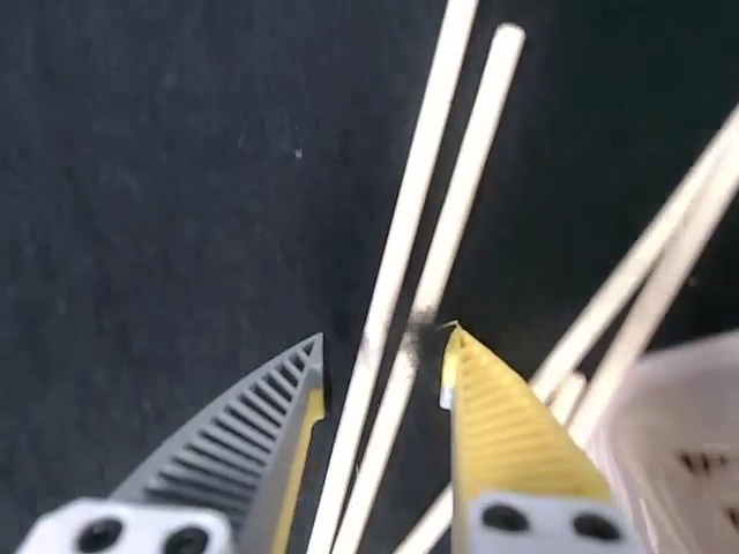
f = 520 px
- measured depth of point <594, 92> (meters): 0.111
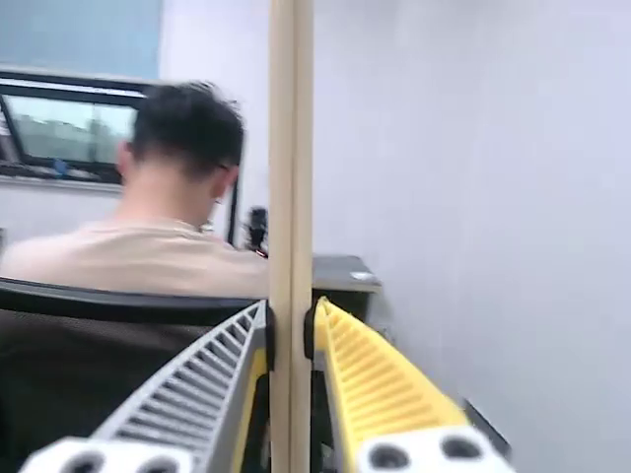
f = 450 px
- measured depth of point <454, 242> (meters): 1.907
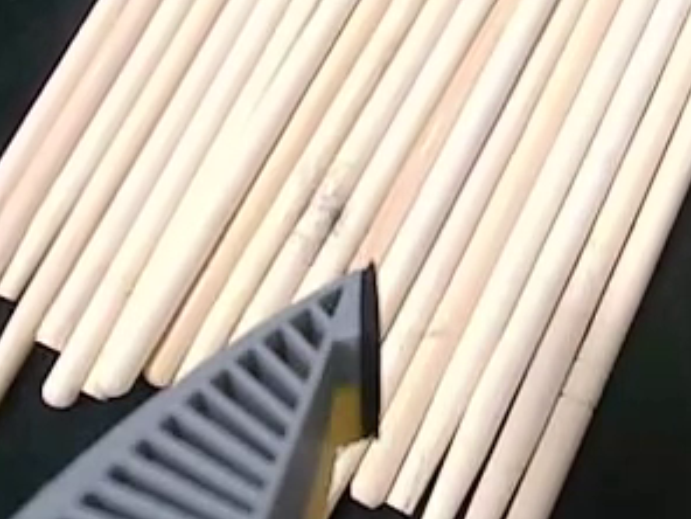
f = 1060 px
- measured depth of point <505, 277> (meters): 0.165
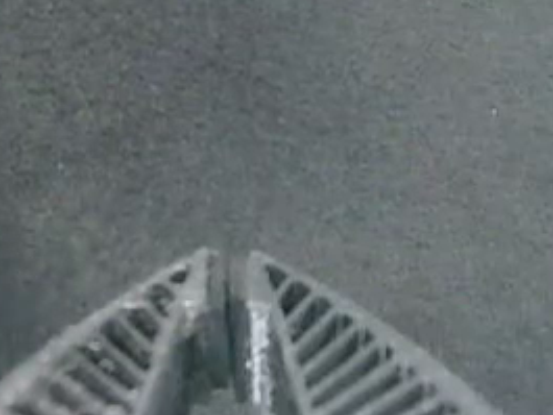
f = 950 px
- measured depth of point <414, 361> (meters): 0.105
